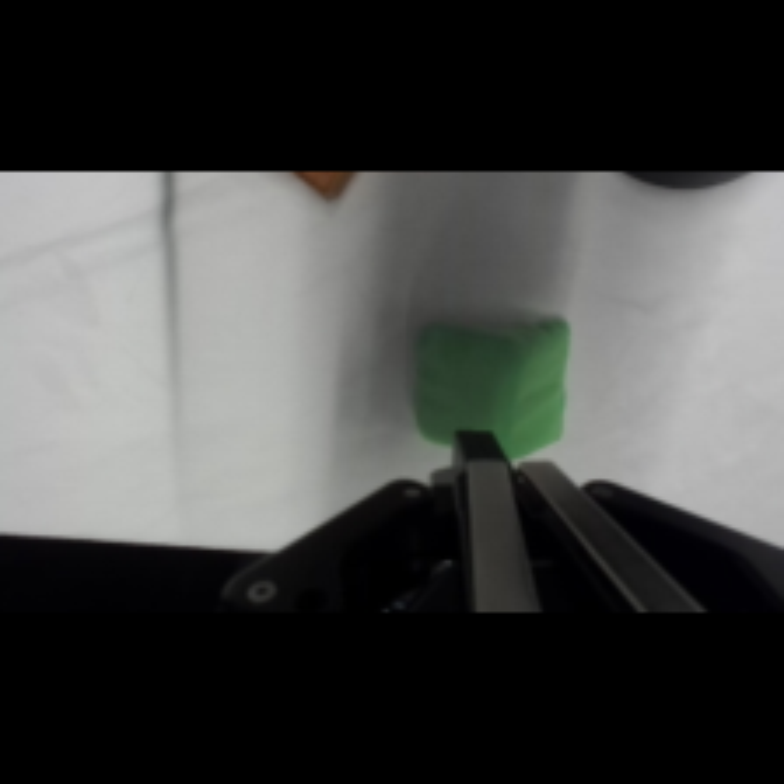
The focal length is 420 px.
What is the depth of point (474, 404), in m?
0.251
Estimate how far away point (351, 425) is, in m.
0.296
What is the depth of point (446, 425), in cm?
26.3
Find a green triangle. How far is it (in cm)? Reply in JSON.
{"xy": [491, 379], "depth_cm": 24.3}
